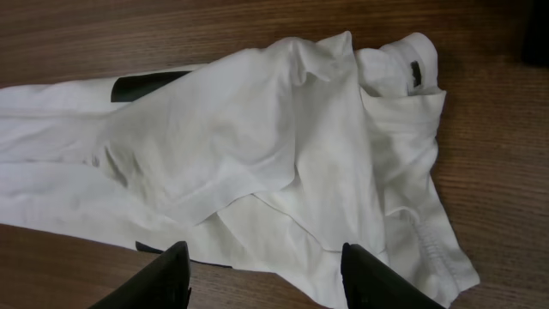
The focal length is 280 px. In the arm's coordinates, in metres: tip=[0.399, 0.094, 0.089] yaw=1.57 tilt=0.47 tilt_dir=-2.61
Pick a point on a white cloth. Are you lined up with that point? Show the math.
White cloth: at (263, 161)
Going straight down, the gripper lands at: (302, 209)
Gap right in the image ≈ -0.022 m
Gap up in the image ≈ 0.029 m
Image right, in the arm's axes = (cos(yaw), sin(yaw)) = (cos(1.57), sin(1.57)) = (0.001, 1.000)
Image up, in the arm's axes = (-sin(yaw), cos(yaw)) = (-1.000, 0.001)
Move = gap right · image right + gap up · image up = -0.022 · (0.001, 1.000) + 0.029 · (-1.000, 0.001) = (-0.029, -0.022) m
New position = tip + move = (0.399, 0.094) + (-0.029, -0.022) = (0.370, 0.072) m
Length of the move = √((-0.029)² + (-0.022)²) = 0.036 m
Lined up (within 0.02 m)? 0.036 ≥ 0.02, so no
